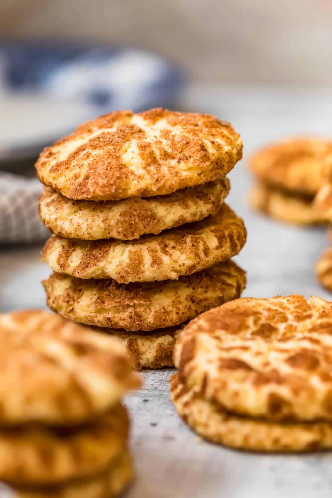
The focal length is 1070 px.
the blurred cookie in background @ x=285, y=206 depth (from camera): 55 centimeters
